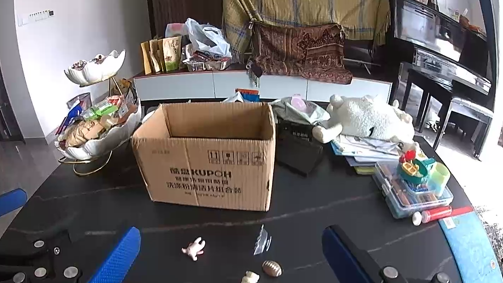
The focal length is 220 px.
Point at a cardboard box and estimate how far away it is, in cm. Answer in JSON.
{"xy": [198, 154], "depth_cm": 32.9}
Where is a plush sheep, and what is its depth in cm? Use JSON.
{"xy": [364, 117], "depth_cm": 47.5}
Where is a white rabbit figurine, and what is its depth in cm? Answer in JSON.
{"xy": [195, 248], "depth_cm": 32.3}
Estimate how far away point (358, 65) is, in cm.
138.4
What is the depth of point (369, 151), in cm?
47.7
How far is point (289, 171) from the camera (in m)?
0.48
